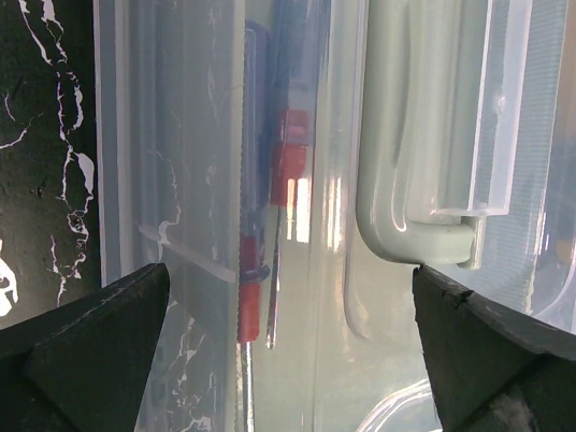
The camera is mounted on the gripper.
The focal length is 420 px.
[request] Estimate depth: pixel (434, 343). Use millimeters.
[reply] about 123 millimeters
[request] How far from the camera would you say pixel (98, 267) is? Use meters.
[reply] about 0.291 meters
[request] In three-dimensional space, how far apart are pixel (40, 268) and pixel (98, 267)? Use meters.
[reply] about 0.035 meters
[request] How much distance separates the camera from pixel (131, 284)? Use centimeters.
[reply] about 12.0 centimeters
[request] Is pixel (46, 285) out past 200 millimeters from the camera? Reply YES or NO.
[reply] YES
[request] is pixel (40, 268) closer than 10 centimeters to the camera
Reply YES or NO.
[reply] NO
